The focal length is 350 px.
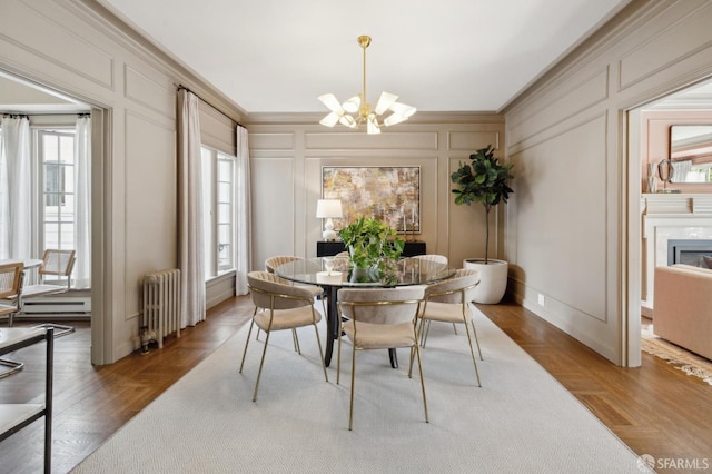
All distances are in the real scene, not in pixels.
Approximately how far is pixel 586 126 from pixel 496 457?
326 cm

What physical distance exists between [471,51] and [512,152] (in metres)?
2.42

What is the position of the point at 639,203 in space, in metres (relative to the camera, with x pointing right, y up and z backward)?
(2.46, 0.30, -3.01)

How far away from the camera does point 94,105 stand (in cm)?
287

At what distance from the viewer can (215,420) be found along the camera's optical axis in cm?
216

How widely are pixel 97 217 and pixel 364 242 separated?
2.32m

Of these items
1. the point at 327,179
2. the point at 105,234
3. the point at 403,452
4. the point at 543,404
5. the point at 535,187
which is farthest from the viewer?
the point at 327,179

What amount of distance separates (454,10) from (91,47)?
116 inches

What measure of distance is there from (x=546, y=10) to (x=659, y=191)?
3434 millimetres

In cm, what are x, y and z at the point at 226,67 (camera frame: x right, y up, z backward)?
(-147, 192, -391)

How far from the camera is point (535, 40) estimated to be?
3260mm

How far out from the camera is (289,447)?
74.7 inches

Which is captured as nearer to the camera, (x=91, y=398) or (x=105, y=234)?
(x=91, y=398)

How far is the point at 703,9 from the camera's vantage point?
2240 millimetres

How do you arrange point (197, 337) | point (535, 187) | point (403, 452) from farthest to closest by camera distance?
1. point (535, 187)
2. point (197, 337)
3. point (403, 452)

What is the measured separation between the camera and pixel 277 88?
4.55 metres

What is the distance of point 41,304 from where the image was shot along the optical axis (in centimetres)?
427

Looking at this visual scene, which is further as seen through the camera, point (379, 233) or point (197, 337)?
point (197, 337)

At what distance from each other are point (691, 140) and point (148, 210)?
6863 mm

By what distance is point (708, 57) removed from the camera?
7.27 ft

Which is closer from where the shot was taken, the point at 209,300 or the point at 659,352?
the point at 659,352

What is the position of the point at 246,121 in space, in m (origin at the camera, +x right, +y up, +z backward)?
(-1.85, 1.94, -5.83)

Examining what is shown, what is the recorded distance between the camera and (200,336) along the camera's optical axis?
3.73m
